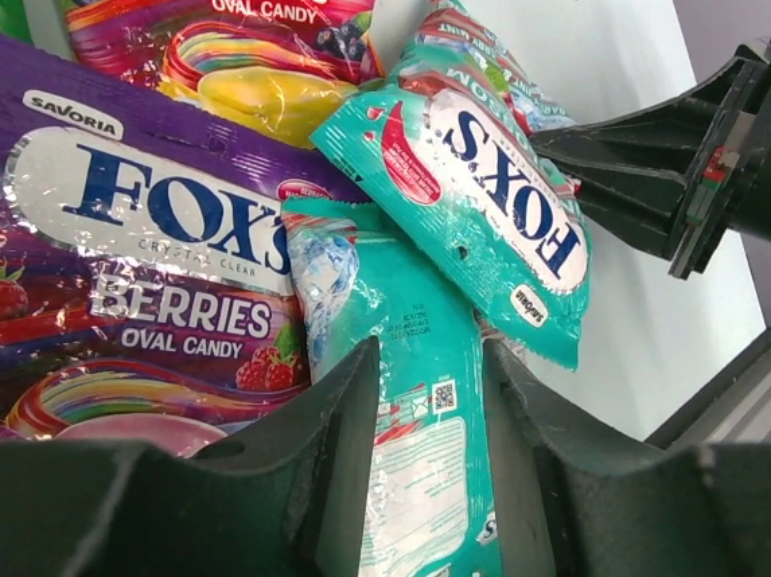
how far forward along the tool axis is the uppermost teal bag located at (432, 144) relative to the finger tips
about 2.9 inches
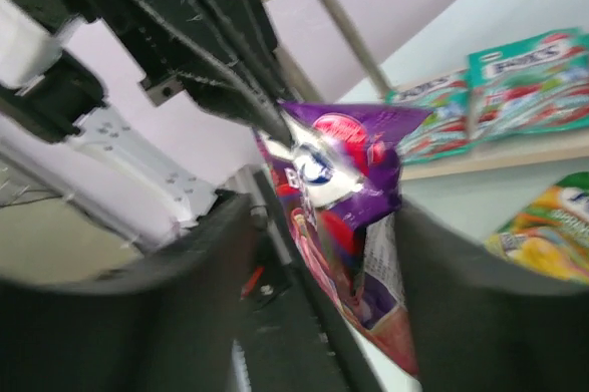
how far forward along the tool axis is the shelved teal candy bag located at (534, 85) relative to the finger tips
about 9.9 inches
